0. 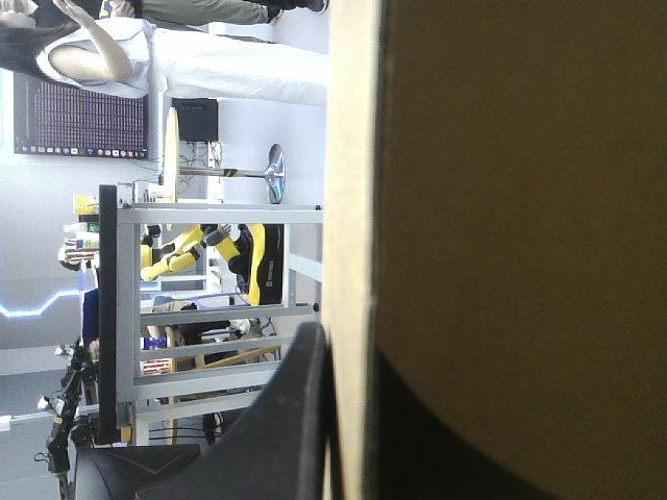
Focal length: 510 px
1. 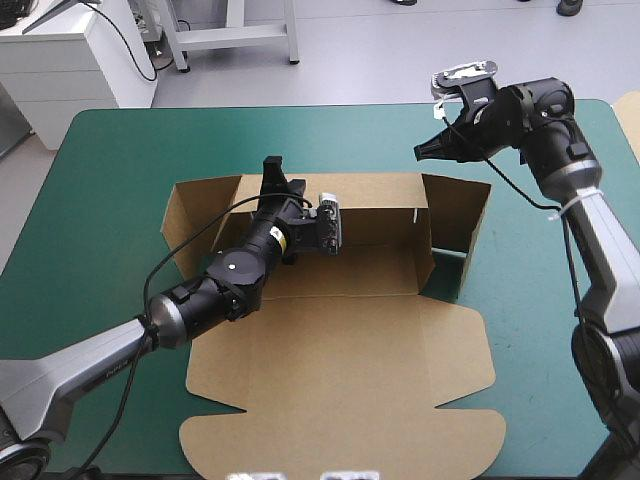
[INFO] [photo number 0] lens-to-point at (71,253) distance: 2.52 m
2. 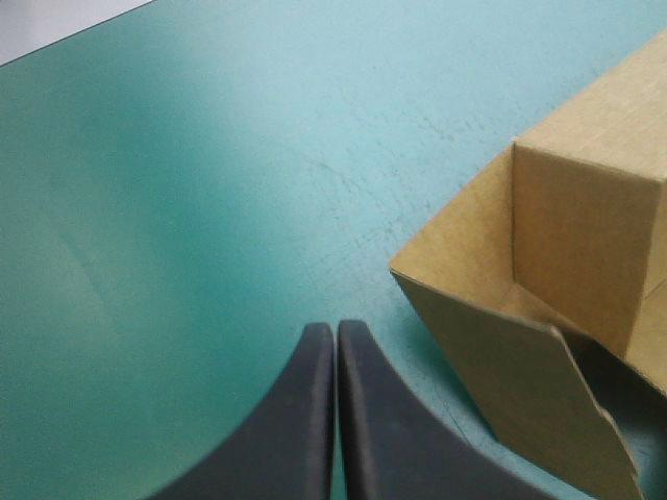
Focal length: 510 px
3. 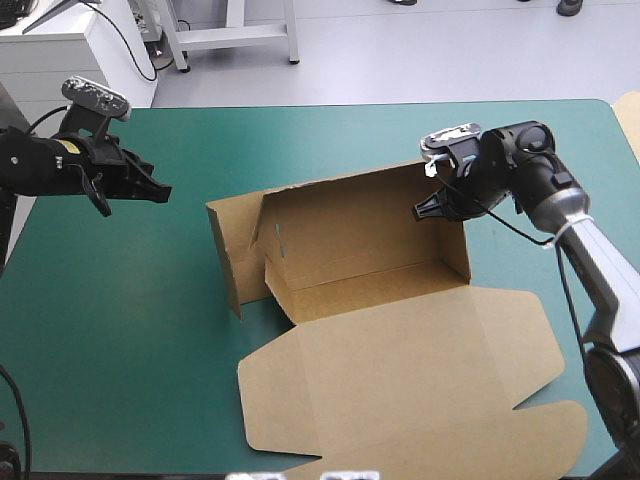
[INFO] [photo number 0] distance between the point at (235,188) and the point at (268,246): 1.36 m
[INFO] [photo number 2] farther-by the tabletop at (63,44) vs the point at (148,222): 0.08 m
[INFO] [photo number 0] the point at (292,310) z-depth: 2.48 m
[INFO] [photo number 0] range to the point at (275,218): 1.75 m
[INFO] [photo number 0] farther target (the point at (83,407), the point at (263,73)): The point at (263,73)
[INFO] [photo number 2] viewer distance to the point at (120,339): 0.41 m
